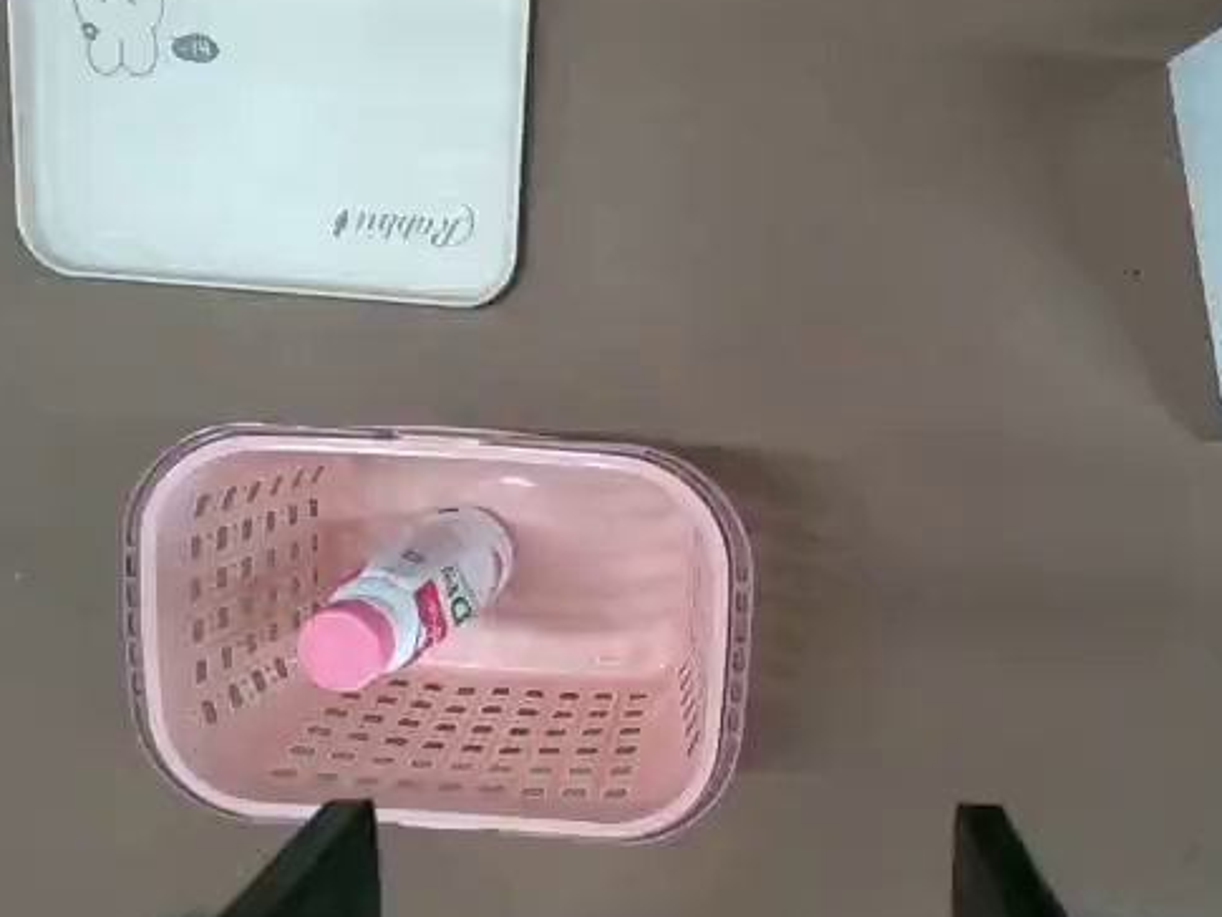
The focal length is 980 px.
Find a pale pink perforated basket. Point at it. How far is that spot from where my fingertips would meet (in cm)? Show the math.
Where the fingertips would meet: pixel (673, 817), depth ≈ 15.6 cm
Pale pink perforated basket: pixel (578, 714), depth ≈ 60.4 cm
Ahead = object depth − fingertip depth = 60.4 − 15.6 = 44.8 cm
Right of the fingertips ≈ -8.2 cm
Down from the fingertips ≈ 8.2 cm
Distance = √(ahead² + right² + down²) = √(44.8² + (-8.2)² + 8.2²) = 46.3 cm
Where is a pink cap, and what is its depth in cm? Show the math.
Location: (348, 643)
Edges: (302, 661), (393, 631)
Size in pixels = √((393 − 302)² + (661 − 631)²) = 96 px
Real size ≈ 4.1 cm
Distance = focal length × real size / size in pixels = 980 × 4.1 / 96 = 41.9 cm
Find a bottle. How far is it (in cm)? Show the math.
Location: (427, 585)
Edges: (372, 556), (435, 641)
Size in pixels = √((435 − 372)² + (641 − 556)²) = 106 px
Real size ≈ 5.4 cm
Distance = focal length × real size / size in pixels = 980 × 5.4 / 106 = 49.9 cm
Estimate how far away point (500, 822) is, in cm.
49.1
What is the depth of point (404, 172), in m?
0.597
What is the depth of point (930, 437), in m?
0.625
